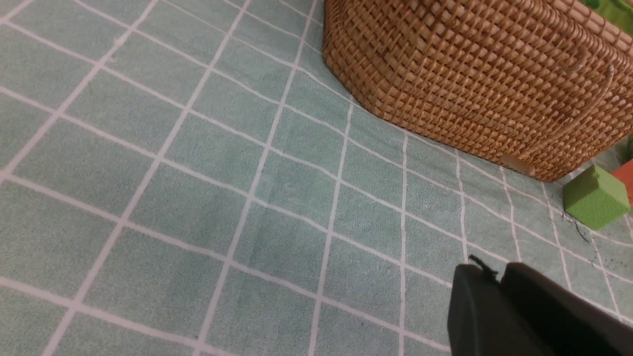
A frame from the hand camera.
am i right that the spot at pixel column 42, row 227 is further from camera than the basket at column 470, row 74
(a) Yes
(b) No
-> b
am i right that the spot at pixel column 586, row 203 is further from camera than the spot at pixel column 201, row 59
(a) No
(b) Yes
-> b
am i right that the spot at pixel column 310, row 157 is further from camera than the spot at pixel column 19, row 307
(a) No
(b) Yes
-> b
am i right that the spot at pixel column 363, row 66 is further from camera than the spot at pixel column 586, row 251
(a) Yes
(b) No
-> b
